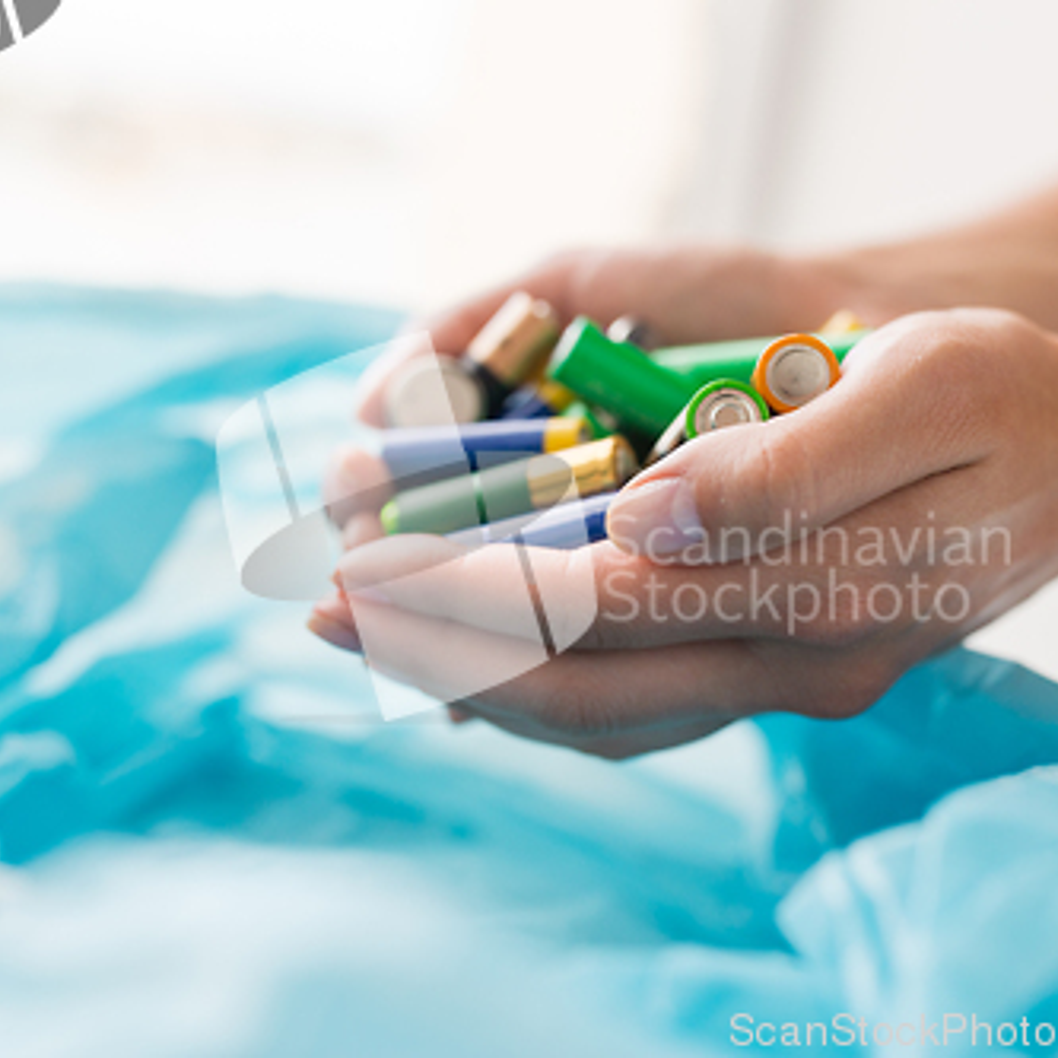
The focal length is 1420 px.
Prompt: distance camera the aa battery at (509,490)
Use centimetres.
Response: Somewhere near 26.3 centimetres.

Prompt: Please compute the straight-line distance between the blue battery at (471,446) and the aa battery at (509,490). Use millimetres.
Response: roughly 21 millimetres

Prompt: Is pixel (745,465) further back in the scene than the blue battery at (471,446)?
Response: No.

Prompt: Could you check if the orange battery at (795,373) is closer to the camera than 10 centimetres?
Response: No.

